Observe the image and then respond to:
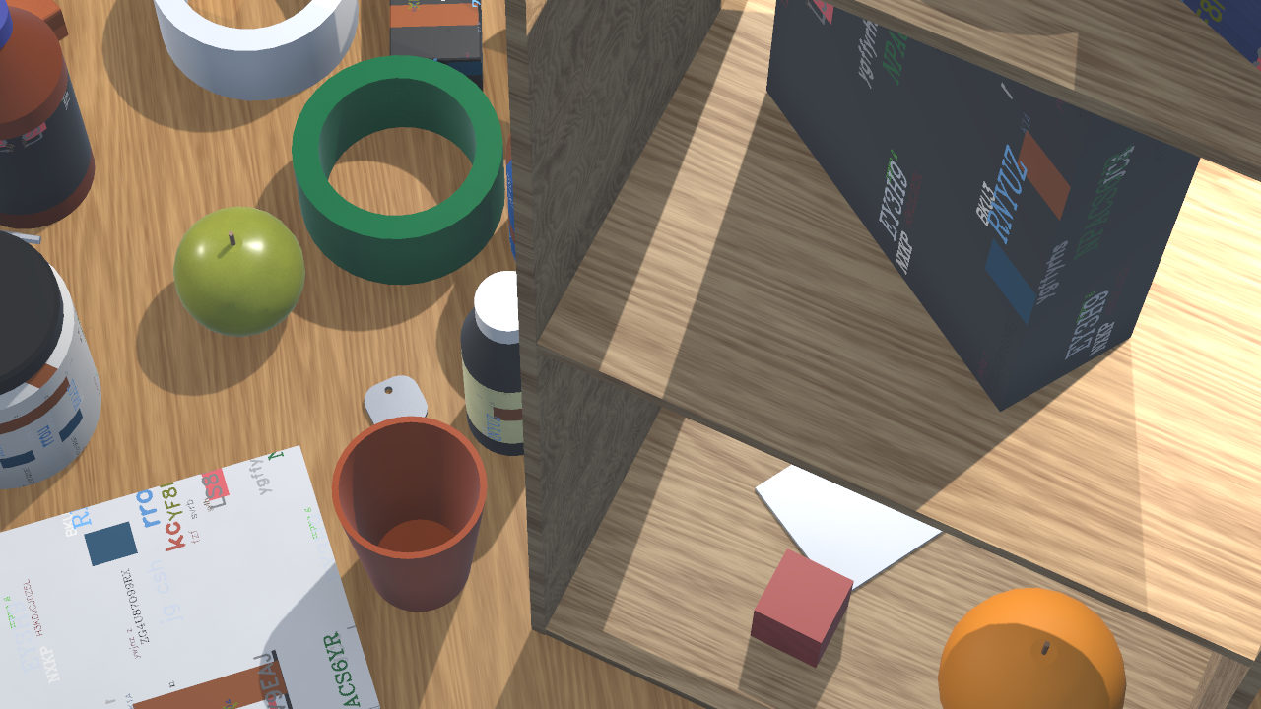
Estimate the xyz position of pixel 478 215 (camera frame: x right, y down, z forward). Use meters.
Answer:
(-0.073, -0.067, 1.416)

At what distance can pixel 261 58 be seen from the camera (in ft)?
4.76

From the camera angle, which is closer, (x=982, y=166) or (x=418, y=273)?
(x=982, y=166)

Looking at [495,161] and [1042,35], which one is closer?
[1042,35]

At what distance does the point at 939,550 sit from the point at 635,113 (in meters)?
0.38

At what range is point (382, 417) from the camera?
140.8 cm

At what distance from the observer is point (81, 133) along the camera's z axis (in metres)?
1.43

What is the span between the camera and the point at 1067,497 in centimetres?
106.1

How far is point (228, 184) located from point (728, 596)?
32.9cm

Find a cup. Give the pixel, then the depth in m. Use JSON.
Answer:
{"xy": [412, 508], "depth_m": 1.375}

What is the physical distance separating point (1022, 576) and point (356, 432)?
0.32m

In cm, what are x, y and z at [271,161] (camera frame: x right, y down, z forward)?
(-17.9, -9.7, 147.1)

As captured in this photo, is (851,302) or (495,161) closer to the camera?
(851,302)

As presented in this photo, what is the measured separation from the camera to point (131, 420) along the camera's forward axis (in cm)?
140.8

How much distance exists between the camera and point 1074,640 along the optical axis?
1.28 metres

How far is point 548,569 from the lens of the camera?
4.271 feet

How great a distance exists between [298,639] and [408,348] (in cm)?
16.3

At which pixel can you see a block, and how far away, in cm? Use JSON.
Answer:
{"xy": [801, 608], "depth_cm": 132.9}

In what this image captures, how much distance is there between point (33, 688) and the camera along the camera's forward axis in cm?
133.2
